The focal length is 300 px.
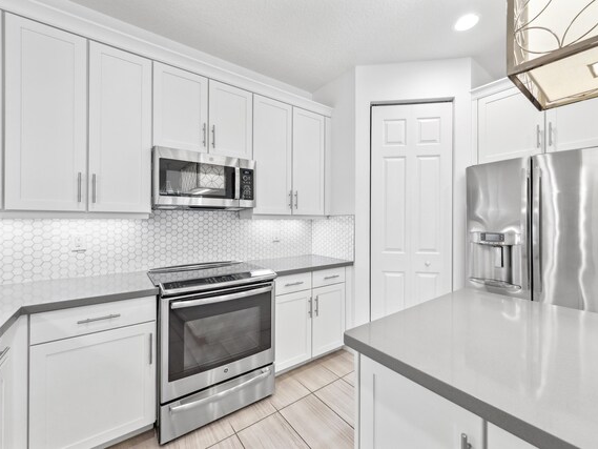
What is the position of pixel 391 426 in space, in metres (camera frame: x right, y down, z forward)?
(0.29, 0.63, 0.92)

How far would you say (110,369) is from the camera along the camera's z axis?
1666mm

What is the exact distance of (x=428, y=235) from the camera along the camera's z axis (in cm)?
269

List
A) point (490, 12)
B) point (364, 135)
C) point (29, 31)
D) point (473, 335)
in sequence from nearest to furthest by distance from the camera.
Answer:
point (473, 335), point (29, 31), point (490, 12), point (364, 135)

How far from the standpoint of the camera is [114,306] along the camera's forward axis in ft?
5.46

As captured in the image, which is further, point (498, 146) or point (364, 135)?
point (364, 135)

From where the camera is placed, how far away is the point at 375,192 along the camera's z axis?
2.83 metres

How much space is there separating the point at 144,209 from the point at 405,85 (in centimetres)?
246

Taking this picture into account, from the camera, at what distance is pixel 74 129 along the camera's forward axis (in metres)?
1.81

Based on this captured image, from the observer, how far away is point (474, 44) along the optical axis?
7.97ft

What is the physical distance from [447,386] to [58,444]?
1932mm

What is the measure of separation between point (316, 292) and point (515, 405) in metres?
2.10

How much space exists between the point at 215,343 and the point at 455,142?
2.54m

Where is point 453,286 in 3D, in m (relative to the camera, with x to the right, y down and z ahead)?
(1.38, 0.55, 2.61)

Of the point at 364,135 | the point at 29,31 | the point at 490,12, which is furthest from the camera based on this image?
the point at 364,135

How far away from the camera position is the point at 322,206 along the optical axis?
3056 mm

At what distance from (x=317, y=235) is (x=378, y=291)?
3.02ft

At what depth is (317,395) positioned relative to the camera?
2253 millimetres

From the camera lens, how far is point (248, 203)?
2450mm

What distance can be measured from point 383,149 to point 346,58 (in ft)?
2.93

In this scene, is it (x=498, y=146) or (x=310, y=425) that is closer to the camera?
(x=310, y=425)

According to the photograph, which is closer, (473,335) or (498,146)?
(473,335)

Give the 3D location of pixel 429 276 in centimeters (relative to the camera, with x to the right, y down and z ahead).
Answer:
(119, 47, 268)
